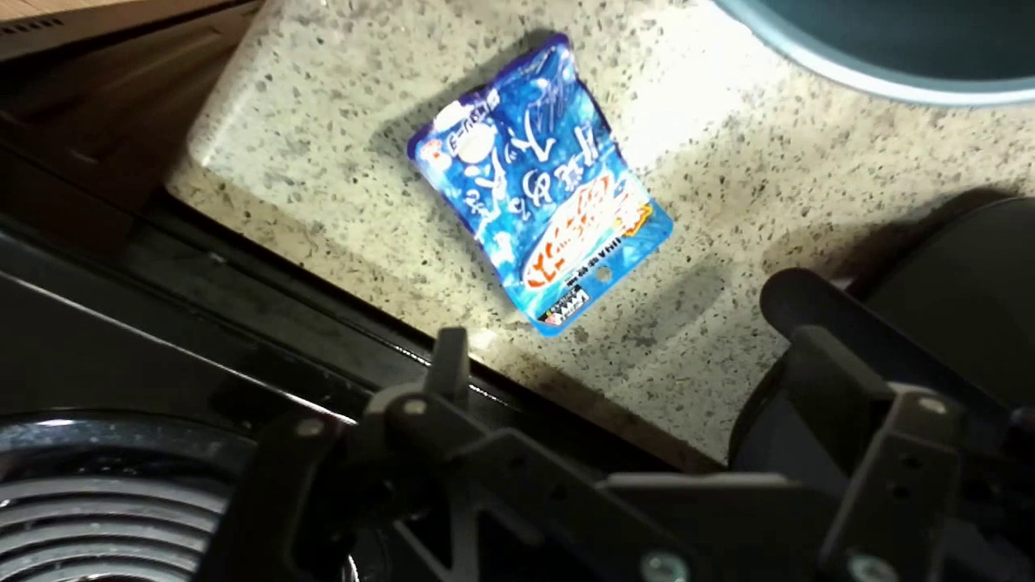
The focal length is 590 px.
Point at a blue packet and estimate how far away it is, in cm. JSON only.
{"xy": [515, 152], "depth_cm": 24.9}
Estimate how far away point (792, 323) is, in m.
0.277
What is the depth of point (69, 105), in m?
0.255
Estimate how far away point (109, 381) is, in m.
0.210
